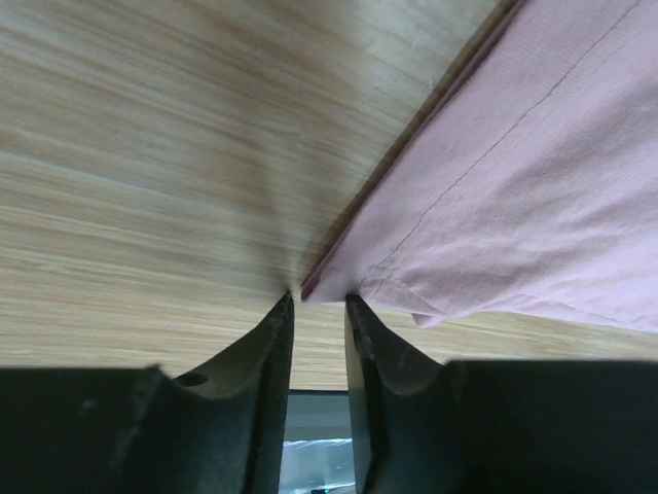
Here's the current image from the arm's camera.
* **relative depth the surface at 27,55 wrt the surface at 53,446:** 3.7 cm
* **depth excess of the surface at 631,186 over the surface at 99,186:** 3.2 cm
* **the surface at 404,364 distance to camera:** 7.9 cm
* **direct distance the surface at 520,176–the surface at 360,348:** 6.7 cm
* **distance camera to the surface at 520,176:** 11.4 cm
* **Euclidean the surface at 27,55–the surface at 631,186:** 15.5 cm
